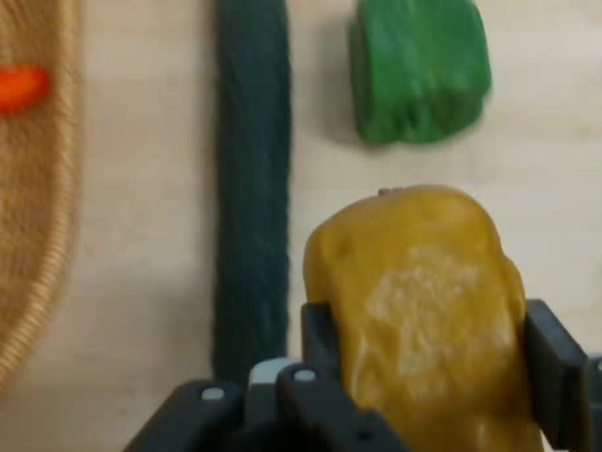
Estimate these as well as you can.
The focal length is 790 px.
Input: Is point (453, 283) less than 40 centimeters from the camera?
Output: yes
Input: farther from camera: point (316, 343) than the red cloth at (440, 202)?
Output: I can't spot any red cloth.
